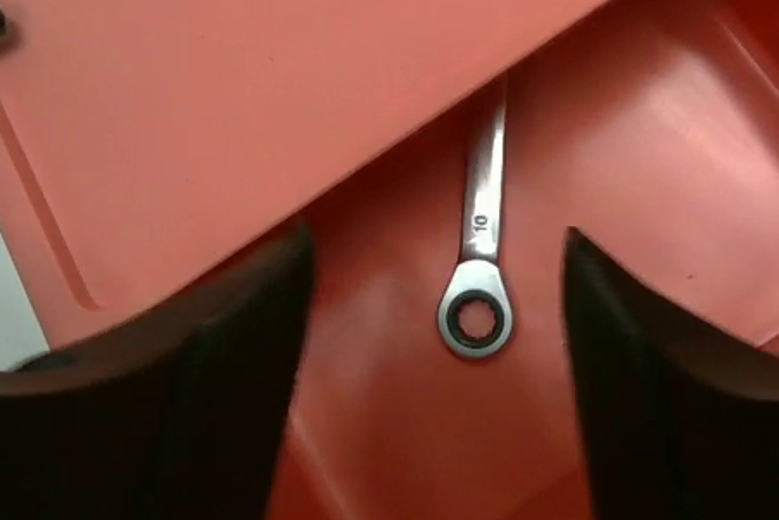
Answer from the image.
sideways offset the salmon-red drawer @ <266, 35> vs gripper
Left by 0.038 m
What lateral offset separates the silver wrench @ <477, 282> from the gripper's fingertips?
Right by 0.010 m
Report the distance the salmon-red drawer @ <266, 35> lies ahead of the fingertips along the gripper's heading.
0.035 m
Is the silver wrench beyond where the jaws end up after a 0.04 m advance along their pointing direction? Return a boolean.
False
